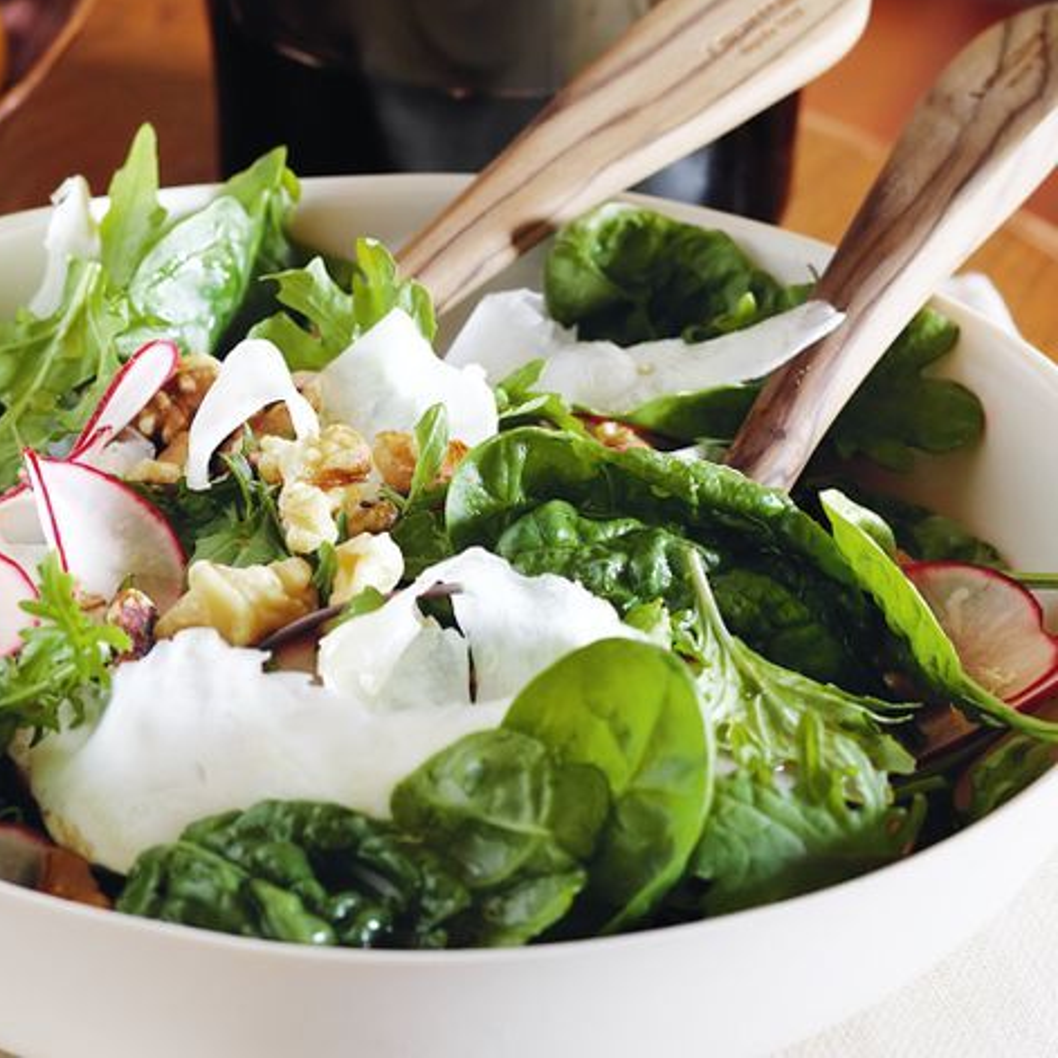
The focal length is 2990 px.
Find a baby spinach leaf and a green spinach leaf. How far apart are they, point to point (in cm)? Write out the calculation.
Baby spinach leaf: pixel (297, 881), depth ≈ 45.5 cm
Green spinach leaf: pixel (634, 760), depth ≈ 45.7 cm
Difference in the image plane ≈ 5.5 cm
Depth difference = 45.7 - 45.5 = 0.2 cm
Total distance = sqrt(difference in the image plane^2 + depth difference^2) = sqrt(5.5^2 + 0.2^2) = 5.5 cm
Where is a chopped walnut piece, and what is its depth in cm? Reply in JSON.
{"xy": [241, 600], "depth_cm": 51.2}
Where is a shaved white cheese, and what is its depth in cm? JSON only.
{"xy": [297, 719], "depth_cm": 48.1}
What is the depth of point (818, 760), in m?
0.485
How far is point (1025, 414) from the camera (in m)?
0.592
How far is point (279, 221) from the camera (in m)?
0.651
